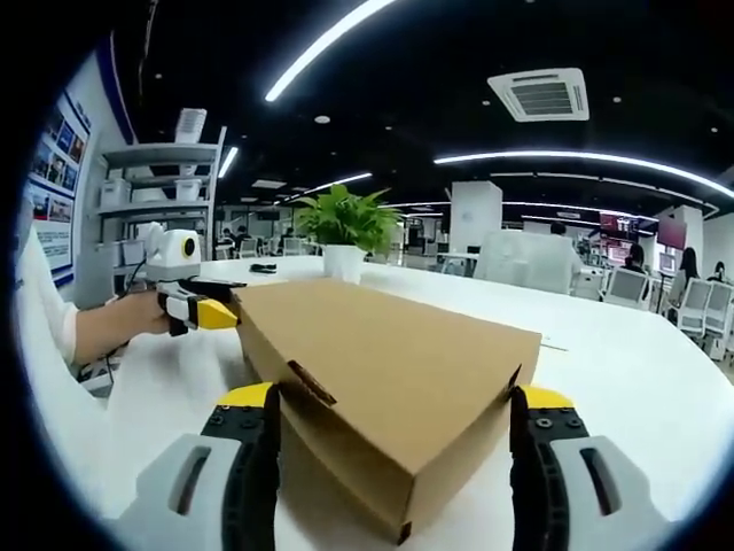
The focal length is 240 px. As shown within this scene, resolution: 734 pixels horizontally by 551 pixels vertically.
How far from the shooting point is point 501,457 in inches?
5.36

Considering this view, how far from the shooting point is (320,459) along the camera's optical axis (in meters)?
0.092

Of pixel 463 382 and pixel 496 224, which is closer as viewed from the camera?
pixel 463 382

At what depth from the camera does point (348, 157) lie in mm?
4165

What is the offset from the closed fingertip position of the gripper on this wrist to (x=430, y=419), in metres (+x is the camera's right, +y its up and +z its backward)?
(0.005, 0.004, 0.051)

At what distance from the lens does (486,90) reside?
1826 mm

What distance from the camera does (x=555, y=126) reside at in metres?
2.047

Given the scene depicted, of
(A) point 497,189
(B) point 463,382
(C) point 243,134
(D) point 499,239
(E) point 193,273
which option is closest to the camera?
(B) point 463,382

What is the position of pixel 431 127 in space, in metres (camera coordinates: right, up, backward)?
(0.658, 2.162, -2.922)

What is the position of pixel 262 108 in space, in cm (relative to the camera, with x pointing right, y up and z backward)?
(-164.6, 227.3, -229.3)

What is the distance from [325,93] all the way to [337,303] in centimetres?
304.8

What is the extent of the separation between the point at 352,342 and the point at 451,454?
87mm

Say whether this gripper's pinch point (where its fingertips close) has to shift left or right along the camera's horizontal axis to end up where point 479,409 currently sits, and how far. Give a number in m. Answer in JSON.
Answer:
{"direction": "right", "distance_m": 0.026}

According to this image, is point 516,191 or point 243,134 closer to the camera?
point 243,134

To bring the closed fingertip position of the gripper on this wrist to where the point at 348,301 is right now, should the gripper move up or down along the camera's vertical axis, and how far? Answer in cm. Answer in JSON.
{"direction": "up", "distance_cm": 3.4}

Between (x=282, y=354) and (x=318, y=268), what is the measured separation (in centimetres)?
105.0

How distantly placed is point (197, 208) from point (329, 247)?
1.950 m

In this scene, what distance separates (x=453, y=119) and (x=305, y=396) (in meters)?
3.449

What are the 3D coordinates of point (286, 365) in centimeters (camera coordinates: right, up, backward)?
(-5.1, -4.4, -11.1)

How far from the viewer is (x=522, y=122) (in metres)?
2.237

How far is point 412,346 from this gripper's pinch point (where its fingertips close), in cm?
2.0

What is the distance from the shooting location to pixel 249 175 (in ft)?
14.777

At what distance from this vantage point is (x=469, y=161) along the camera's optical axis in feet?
13.166

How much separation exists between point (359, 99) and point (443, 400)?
3201mm

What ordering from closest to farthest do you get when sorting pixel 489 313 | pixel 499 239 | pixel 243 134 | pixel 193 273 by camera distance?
pixel 193 273
pixel 489 313
pixel 499 239
pixel 243 134

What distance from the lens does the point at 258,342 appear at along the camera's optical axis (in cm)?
15.1
